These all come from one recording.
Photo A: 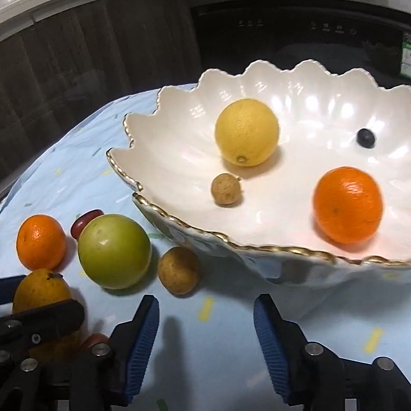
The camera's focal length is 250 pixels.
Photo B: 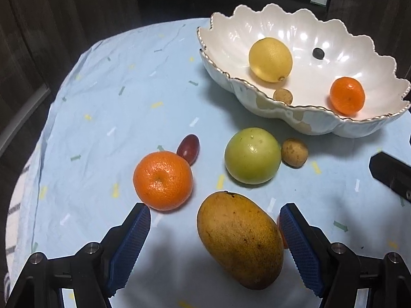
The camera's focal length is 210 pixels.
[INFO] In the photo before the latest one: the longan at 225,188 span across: 21 mm
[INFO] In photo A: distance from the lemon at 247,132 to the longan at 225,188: 47 mm
